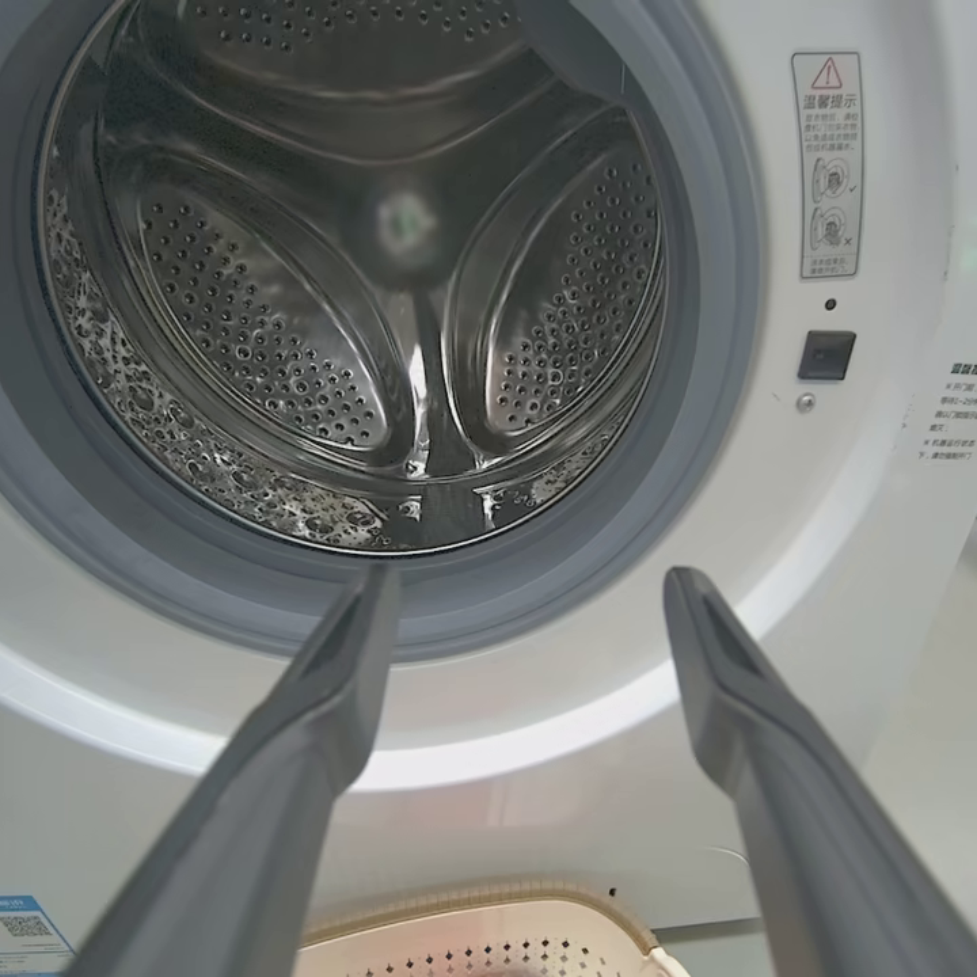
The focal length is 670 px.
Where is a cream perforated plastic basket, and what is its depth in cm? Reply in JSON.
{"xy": [504, 931], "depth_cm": 38.5}
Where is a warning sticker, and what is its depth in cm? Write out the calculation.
Pixel: (829, 72)
Edge pixels: (826, 53), (835, 276)
Size in pixels = √((835 − 826)² + (276 − 53)²) = 223 px
True size ≈ 7.6 cm
Distance = focal length × true size / size in pixels = 670 × 7.6 / 223 = 22.8 cm
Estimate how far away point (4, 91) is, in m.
0.21
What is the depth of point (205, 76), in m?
0.46
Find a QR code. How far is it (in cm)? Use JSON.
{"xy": [27, 927], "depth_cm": 36.9}
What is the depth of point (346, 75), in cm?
46.1
